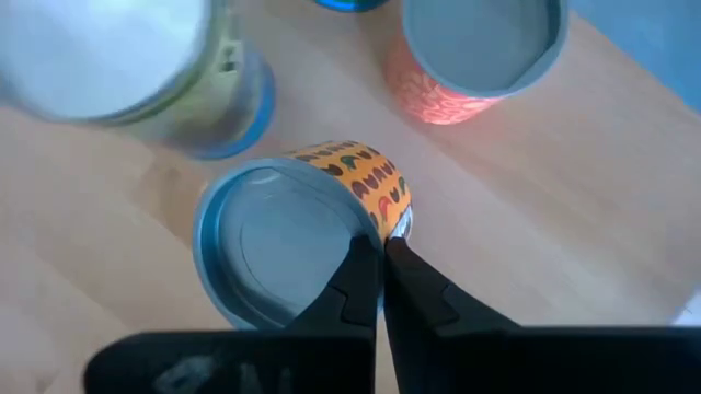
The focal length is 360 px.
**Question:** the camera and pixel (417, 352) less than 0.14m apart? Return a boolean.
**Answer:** true

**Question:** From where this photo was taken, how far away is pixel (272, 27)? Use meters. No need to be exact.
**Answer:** The camera is 0.33m from pixel (272, 27).

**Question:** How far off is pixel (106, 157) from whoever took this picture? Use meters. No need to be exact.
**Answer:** 0.33m or so.

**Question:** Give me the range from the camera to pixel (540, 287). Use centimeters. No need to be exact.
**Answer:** I'd say 34cm.

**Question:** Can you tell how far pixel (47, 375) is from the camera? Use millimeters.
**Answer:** About 331mm from the camera.

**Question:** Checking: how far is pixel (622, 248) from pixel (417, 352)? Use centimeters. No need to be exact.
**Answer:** Close to 36cm.

